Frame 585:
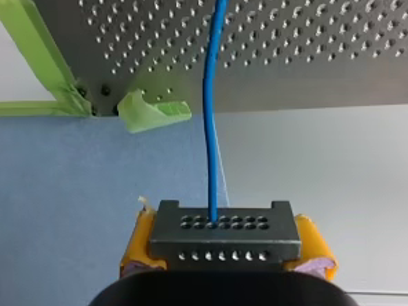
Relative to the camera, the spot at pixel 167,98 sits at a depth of 18.1 in.
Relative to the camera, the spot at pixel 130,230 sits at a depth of 26.6 in.
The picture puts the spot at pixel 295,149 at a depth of 22.6 in.
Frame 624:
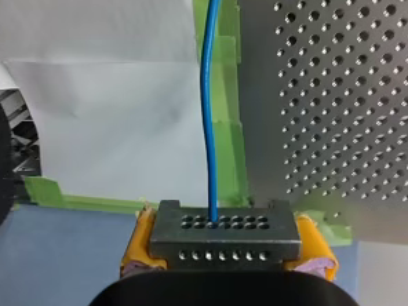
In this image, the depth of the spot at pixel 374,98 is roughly 14.8 in.
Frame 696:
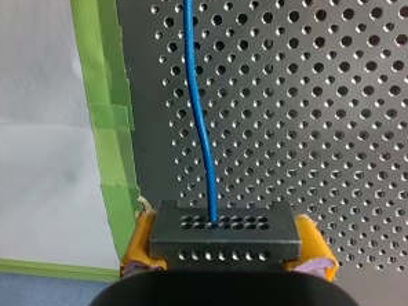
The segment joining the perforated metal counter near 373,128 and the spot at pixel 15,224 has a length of 16.4 in.
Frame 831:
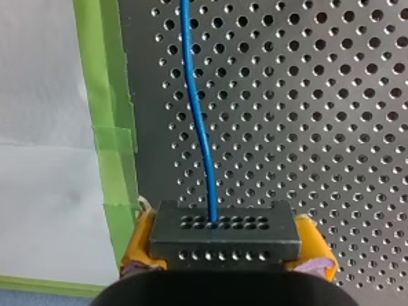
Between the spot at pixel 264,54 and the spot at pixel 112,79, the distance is 5.4 in.
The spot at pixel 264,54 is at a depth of 13.3 in.
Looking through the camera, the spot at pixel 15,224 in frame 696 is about 20.0 in away.
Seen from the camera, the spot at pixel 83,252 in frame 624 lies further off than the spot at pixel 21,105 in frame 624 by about 3.7 in.
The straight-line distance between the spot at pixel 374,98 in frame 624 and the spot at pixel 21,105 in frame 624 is 17.4 in.
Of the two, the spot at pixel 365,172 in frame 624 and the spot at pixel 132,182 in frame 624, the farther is the spot at pixel 132,182 in frame 624.
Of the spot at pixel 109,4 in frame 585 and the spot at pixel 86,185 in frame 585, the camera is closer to the spot at pixel 109,4 in frame 585.
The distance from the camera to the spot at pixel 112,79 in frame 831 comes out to 14.8 in.
